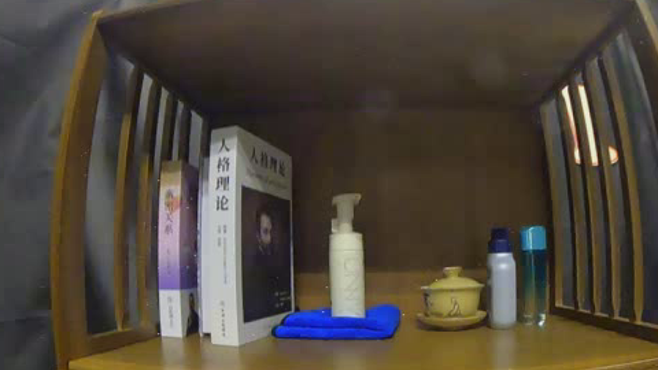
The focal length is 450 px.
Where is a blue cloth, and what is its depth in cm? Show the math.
Location: (311, 324)
Edges: (283, 322), (399, 322)
Apparent size = 399 - 283 = 116 px
Physical size: about 13.6 cm
Depth = focal length * physical size / apparent size = 450 * 13.6 / 116 = 52.8 cm
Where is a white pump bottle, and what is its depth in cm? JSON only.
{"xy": [342, 241], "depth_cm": 56.0}
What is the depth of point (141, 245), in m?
0.480
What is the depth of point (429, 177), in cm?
66.0
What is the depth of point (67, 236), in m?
0.340
